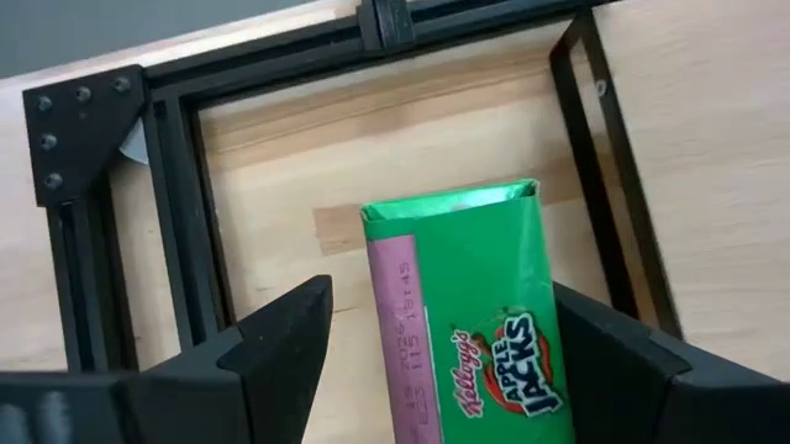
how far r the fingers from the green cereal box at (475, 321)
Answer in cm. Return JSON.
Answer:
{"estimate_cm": 2.9}
